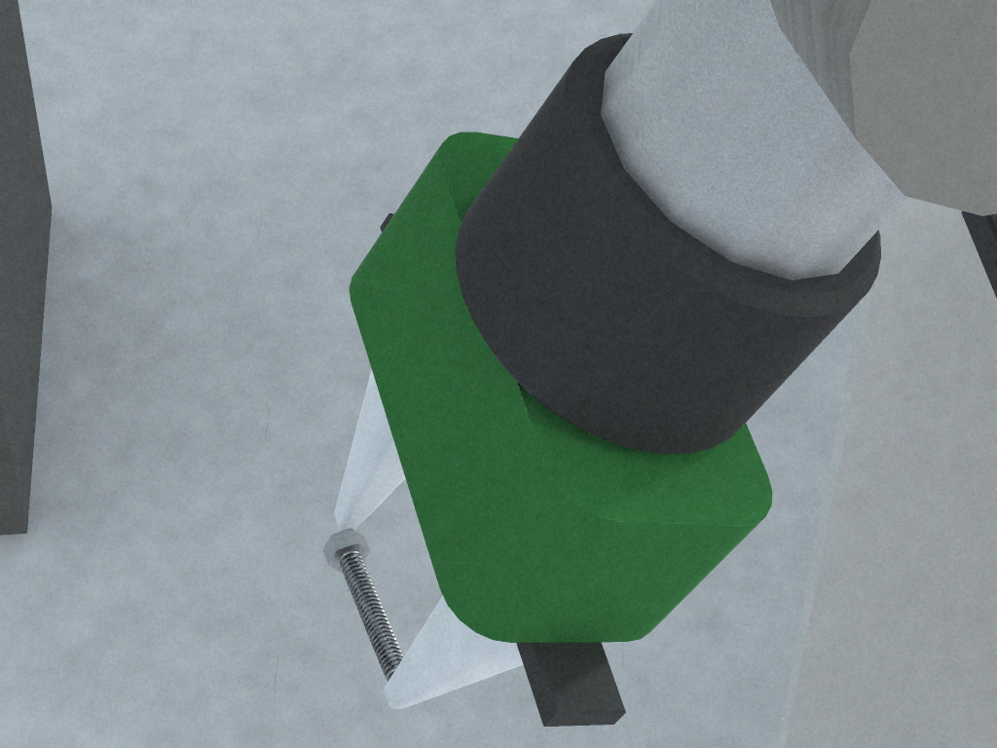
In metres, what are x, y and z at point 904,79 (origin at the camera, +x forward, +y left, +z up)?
(0.321, -0.062, 0.045)

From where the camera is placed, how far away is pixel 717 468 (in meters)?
0.418

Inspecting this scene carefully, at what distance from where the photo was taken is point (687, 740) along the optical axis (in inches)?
78.18

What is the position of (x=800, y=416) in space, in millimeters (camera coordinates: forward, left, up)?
(2303, -332, -47)

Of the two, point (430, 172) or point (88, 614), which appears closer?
point (430, 172)

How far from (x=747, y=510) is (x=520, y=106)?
2315 mm

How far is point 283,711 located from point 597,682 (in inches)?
63.32

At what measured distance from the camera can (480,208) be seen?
411 mm

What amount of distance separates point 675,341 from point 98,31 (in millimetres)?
2525

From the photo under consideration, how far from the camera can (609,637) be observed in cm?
43.6

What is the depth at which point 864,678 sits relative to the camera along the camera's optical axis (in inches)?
65.50

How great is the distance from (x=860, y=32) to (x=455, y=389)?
140 mm

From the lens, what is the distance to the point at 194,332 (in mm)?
2381

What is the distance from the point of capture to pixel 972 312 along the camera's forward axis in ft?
4.575

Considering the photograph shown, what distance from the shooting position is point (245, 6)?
285.2 centimetres

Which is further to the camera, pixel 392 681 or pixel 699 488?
pixel 392 681

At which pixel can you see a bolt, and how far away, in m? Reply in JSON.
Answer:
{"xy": [350, 562], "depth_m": 0.509}
